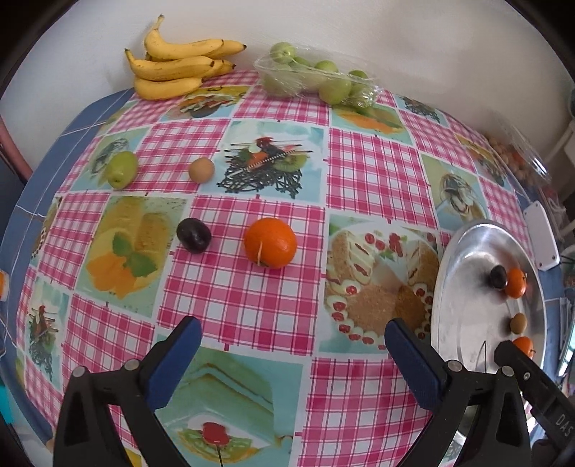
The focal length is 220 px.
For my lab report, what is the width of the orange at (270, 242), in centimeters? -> 3.5
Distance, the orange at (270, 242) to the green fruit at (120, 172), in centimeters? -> 18.3
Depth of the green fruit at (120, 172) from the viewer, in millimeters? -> 167
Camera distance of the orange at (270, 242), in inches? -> 5.5
